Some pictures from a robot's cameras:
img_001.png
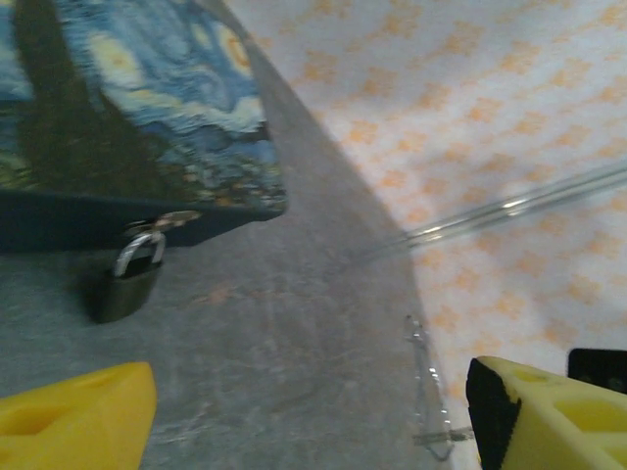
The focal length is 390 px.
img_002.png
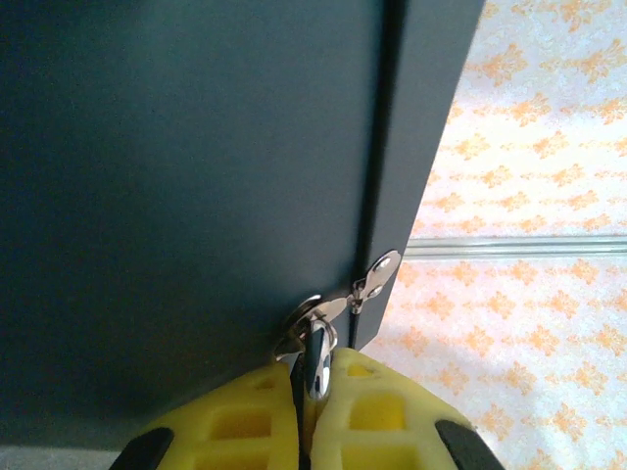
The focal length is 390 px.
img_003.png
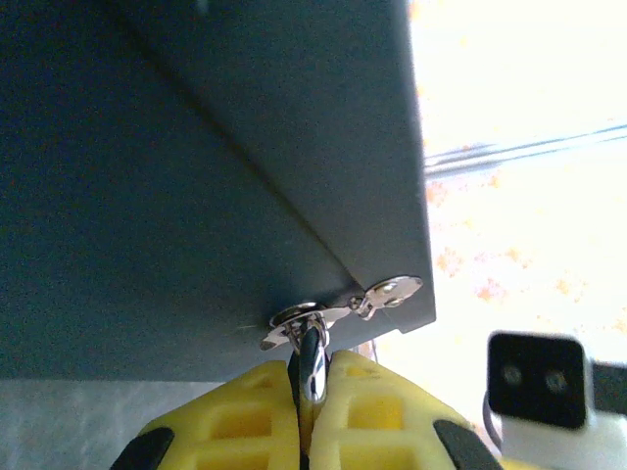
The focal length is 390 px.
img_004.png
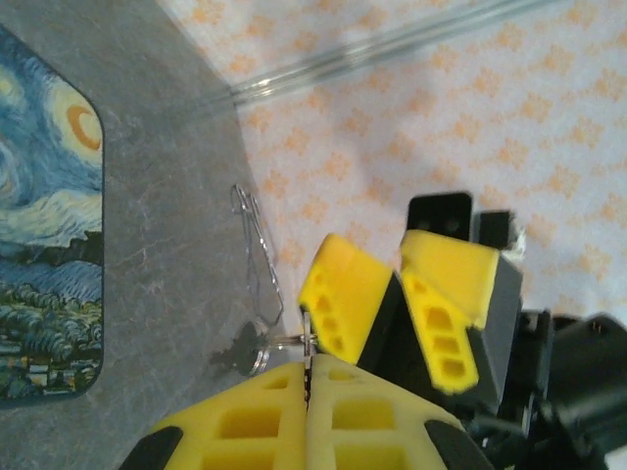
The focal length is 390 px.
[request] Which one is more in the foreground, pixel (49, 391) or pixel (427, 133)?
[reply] pixel (49, 391)
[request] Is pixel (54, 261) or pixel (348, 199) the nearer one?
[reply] pixel (54, 261)
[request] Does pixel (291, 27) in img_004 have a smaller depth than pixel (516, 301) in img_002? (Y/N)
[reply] Y
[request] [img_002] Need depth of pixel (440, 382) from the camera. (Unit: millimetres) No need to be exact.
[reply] 703 mm
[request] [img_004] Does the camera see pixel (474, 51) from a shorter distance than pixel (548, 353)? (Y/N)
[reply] N
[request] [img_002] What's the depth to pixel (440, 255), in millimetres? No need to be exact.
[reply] 825 mm
